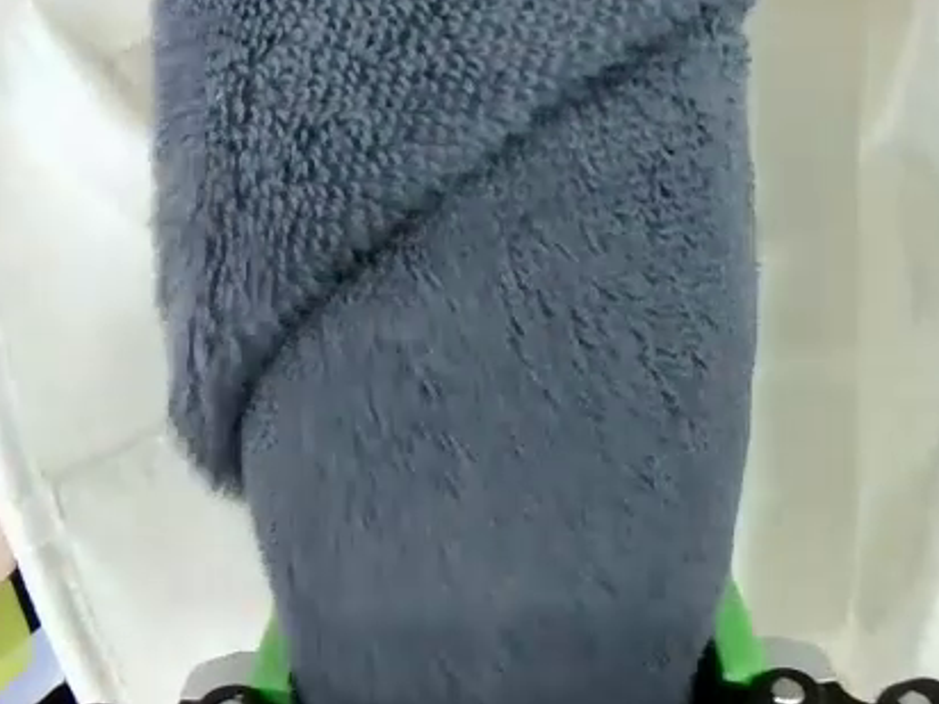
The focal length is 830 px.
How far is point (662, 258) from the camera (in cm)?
8.4
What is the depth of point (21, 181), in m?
0.175
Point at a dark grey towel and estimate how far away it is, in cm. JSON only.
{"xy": [477, 370], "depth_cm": 8.4}
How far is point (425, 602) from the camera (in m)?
0.093
